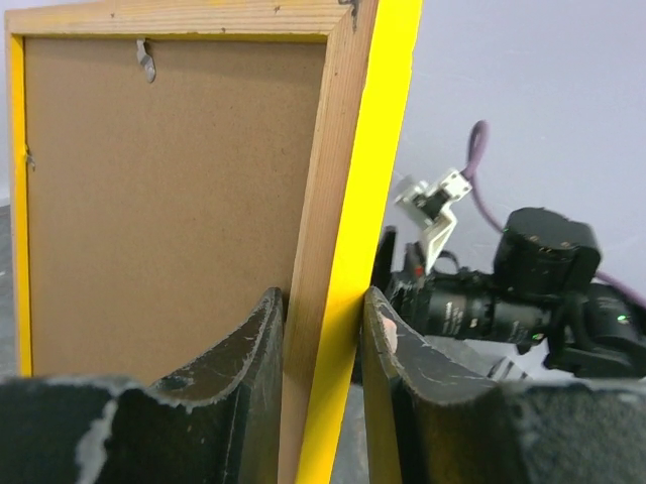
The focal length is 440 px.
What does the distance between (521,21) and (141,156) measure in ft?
2.053

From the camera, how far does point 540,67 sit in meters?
0.623

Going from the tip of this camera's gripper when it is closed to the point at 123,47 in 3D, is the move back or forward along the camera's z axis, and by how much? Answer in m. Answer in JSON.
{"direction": "forward", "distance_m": 0.045}

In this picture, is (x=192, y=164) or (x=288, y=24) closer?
(x=288, y=24)

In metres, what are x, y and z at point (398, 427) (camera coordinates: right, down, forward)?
(0.010, 0.026, 0.060)

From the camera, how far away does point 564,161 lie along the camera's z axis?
644mm

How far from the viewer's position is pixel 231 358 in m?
0.087

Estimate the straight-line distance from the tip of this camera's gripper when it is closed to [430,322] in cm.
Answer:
23.7

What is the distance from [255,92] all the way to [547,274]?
27.8 cm

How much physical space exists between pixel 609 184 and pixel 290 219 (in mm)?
640

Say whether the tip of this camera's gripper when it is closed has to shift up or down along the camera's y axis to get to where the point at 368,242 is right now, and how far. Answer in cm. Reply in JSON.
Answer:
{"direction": "up", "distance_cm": 1.9}

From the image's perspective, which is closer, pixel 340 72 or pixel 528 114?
pixel 340 72

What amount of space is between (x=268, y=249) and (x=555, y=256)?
254 millimetres

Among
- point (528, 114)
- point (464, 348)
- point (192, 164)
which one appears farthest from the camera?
point (464, 348)

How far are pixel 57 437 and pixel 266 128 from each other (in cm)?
12.4

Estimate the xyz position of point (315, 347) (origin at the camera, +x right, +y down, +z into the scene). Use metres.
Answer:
(-0.002, 0.031, 0.128)

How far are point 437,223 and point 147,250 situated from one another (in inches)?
8.89

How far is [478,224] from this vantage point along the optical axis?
758mm

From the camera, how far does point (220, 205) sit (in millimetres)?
163

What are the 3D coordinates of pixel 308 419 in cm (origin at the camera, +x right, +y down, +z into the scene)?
(-0.5, 5.6, 13.6)

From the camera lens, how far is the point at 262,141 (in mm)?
146

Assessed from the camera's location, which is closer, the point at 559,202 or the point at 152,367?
the point at 152,367

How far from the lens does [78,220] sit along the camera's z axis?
0.245m

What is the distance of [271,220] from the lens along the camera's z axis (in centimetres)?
14.7

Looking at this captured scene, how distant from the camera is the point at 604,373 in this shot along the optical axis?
1.122ft

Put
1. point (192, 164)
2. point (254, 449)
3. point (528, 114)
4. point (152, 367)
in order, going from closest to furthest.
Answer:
point (254, 449) → point (192, 164) → point (152, 367) → point (528, 114)

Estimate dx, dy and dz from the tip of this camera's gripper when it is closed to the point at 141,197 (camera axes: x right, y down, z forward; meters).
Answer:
(-0.083, -0.039, 0.050)
